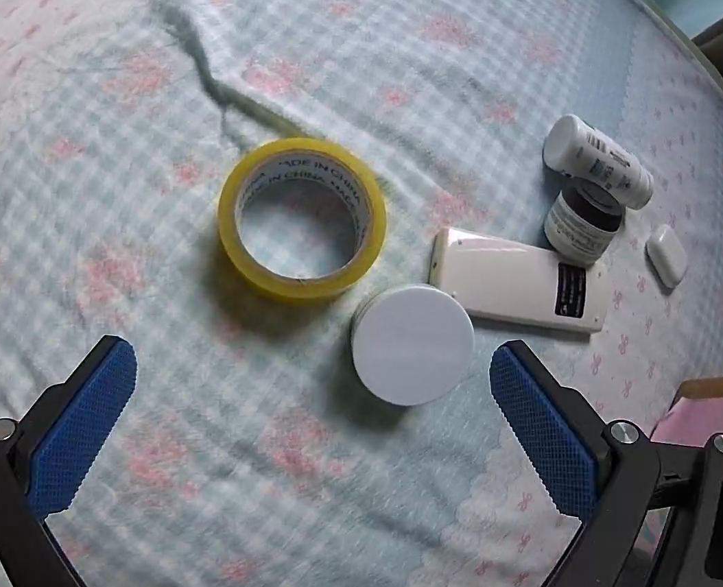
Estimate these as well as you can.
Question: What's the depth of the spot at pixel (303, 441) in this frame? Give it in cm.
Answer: 26.5 cm.

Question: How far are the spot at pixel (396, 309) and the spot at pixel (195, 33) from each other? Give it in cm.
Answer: 28.6 cm.

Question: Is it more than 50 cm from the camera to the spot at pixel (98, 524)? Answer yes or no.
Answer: No.

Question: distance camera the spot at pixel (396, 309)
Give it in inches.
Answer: 9.7 in.

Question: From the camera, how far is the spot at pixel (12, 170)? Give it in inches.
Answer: 9.4 in.

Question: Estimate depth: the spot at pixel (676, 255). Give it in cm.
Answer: 35.2 cm.

